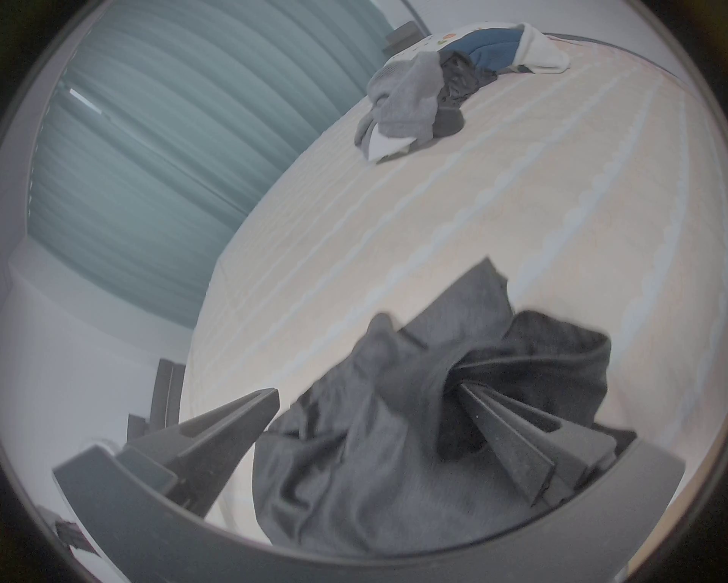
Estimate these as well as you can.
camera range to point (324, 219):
33 centimetres
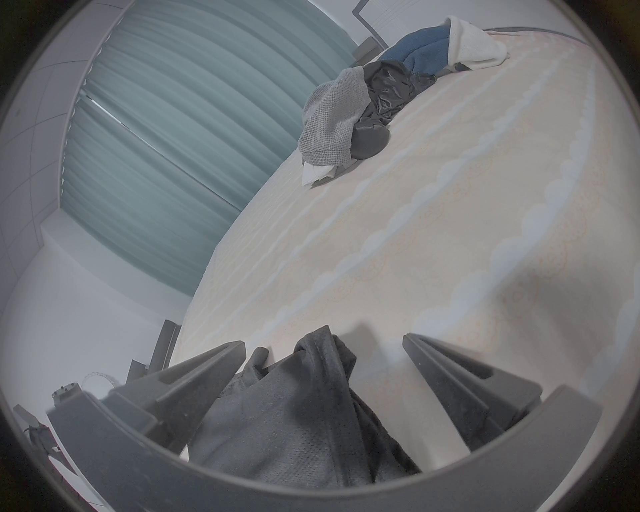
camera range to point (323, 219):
21 centimetres
